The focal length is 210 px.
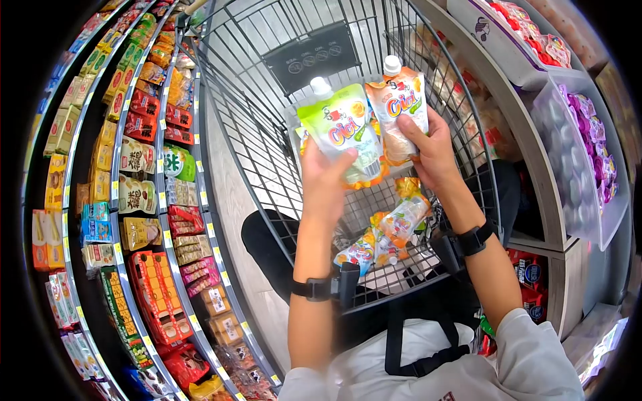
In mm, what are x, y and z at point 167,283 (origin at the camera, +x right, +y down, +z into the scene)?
(-795, 349, 683)

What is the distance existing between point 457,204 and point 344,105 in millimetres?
205

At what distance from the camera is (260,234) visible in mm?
446

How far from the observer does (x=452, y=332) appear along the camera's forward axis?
32.3 centimetres

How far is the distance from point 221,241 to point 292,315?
1090 millimetres

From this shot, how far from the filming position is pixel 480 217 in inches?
9.82

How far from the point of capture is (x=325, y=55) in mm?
434

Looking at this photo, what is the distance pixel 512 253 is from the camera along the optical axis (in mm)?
465

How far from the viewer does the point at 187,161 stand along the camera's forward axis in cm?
102.5

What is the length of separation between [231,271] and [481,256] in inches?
50.70

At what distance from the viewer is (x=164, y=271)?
0.698m

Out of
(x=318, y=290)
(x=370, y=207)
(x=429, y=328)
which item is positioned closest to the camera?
(x=318, y=290)

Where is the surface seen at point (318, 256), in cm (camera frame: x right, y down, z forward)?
(-2.4, 6.3, 27.9)

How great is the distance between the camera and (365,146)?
0.256 m

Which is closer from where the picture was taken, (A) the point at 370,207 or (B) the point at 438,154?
(B) the point at 438,154

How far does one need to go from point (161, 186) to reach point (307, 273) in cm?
103.8

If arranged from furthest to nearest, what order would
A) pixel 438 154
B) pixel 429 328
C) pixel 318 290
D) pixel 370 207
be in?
pixel 370 207, pixel 429 328, pixel 318 290, pixel 438 154

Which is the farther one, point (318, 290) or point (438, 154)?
point (318, 290)

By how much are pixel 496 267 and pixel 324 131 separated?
1.002 ft

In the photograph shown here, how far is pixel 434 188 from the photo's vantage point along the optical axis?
278 millimetres

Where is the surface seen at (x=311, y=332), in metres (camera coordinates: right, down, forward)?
(-0.037, 0.187, 0.272)

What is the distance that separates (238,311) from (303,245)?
1098 mm
